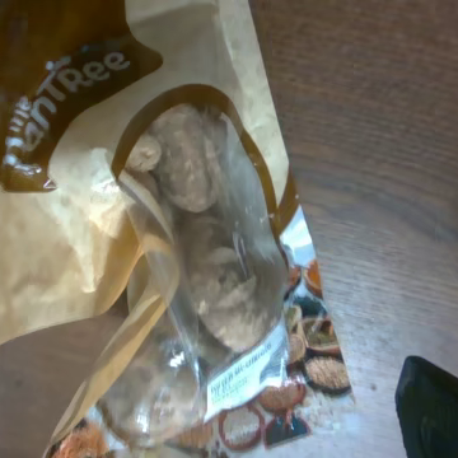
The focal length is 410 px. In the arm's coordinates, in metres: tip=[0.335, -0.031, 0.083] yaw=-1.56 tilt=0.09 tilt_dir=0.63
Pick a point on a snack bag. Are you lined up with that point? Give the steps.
Snack bag: pixel (180, 242)
Going straight down, the gripper lands at: (194, 290)
Offset right in the image ≈ -0.005 m
Offset up in the image ≈ 0.014 m
Image right, in the arm's axes = (cos(yaw), sin(yaw)) = (cos(-1.56), sin(-1.56)) = (0.011, -1.000)
Image up, in the arm's axes = (-sin(yaw), cos(yaw)) = (1.000, 0.011)
Move = offset right · image right + offset up · image up = -0.005 · (0.011, -1.000) + 0.014 · (1.000, 0.011) = (0.014, 0.005) m
New position = tip + move = (0.335, -0.031) + (0.014, 0.005) = (0.349, -0.026) m
Distance to move = √(0.014² + 0.005²) = 0.015 m
Lined up (within 0.02 m)? 0.015 < 0.02, so yes
